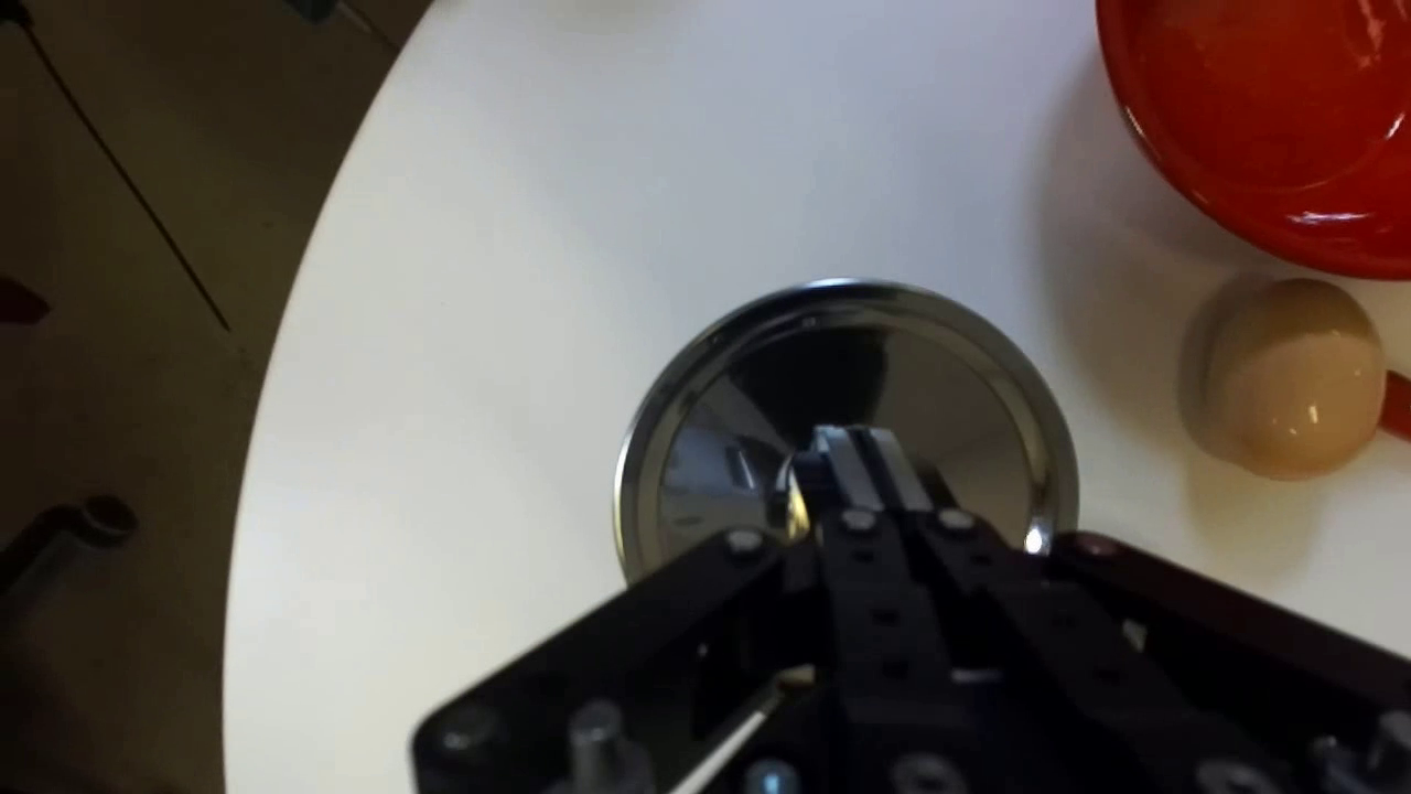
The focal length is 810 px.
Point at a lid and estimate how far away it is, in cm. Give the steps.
Pixel: (707, 474)
Opposite edges: (626, 438), (1057, 407)
Size in the image = √((1057 − 626)² + (438 − 407)²) = 432 px
Physical size ≈ 9.9 cm
Depth = focal length × physical size / size in the image = 810 × 9.9 / 432 = 18.6 cm
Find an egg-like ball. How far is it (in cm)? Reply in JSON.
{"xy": [1296, 382], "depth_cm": 23.1}
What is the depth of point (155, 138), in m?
1.134
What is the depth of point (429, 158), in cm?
30.2
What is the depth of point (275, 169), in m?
1.122
